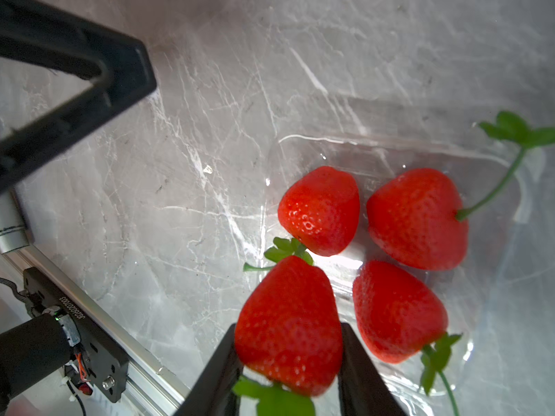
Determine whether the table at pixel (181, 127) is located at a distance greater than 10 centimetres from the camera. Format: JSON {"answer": true}
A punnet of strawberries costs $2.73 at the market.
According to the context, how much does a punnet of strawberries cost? A punnet of strawberries costs $2.73.
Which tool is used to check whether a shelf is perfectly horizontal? A spirit level is used to check whether a shelf is horizontal.
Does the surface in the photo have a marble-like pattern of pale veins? Yes, the grey surface has pale marble-like veins.
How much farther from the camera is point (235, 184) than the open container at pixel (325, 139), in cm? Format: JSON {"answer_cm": 3.3}
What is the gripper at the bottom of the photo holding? The gripper is holding a red strawberry.
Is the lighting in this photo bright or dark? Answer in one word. Bright
